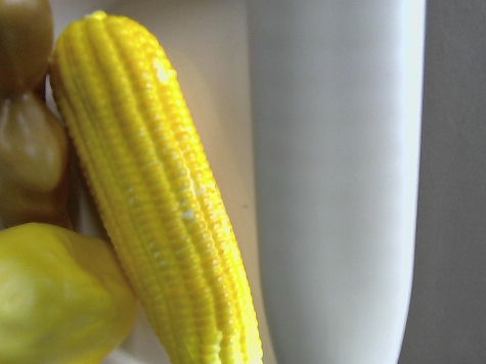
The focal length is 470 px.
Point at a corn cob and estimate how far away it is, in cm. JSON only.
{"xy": [124, 110], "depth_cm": 17.6}
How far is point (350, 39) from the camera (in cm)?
10.1
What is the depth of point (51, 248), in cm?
18.6
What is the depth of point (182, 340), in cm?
19.0
